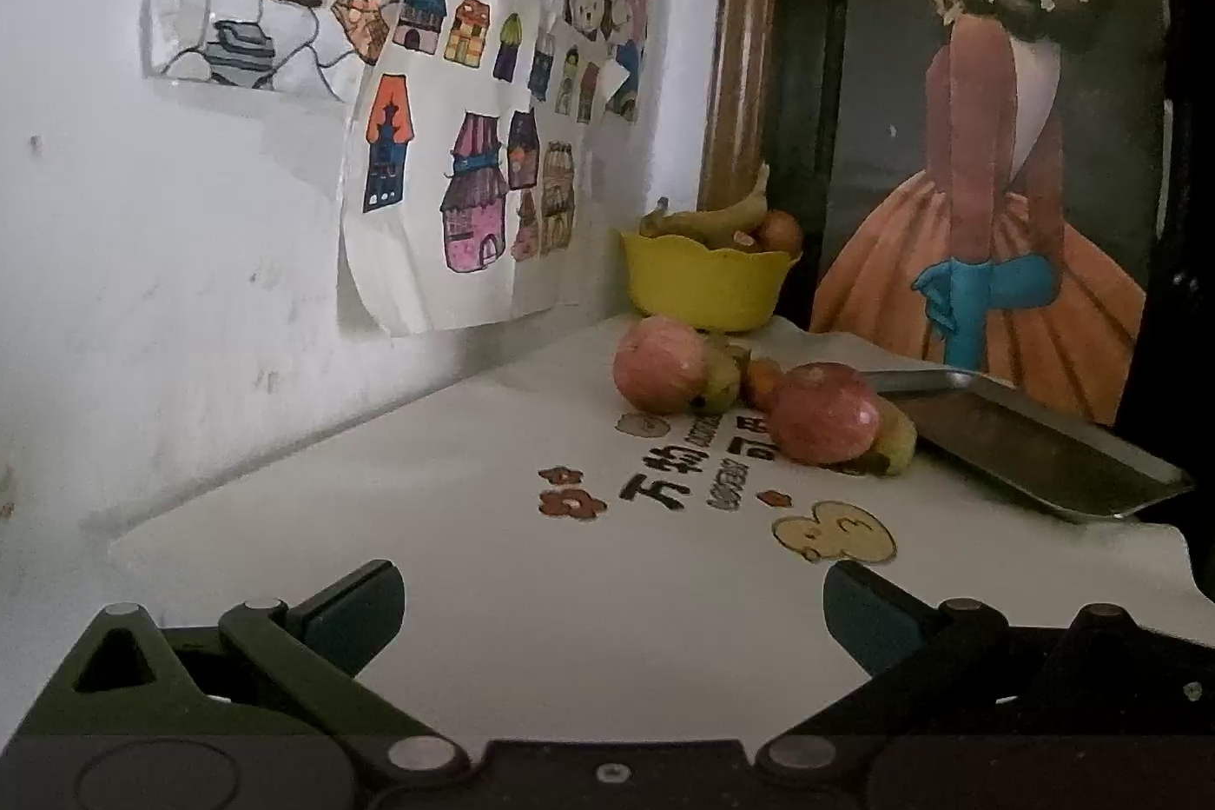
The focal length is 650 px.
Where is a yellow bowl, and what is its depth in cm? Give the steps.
Location: (719, 290)
Edges: (628, 272), (778, 297)
Size in the image = √((778 − 628)² + (297 − 272)²) = 152 px
Actual size ≈ 17.0 cm
Distance from the camera = focal length × actual size / size in the image = 650 × 17.0 / 152 = 72.7 cm
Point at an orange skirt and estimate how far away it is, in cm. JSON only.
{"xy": [1066, 349], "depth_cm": 90.8}
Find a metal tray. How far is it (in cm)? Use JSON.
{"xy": [1072, 468], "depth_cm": 40.0}
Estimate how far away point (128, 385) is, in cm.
20.8
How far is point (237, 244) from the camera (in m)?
0.251
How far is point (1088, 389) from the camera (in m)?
0.911
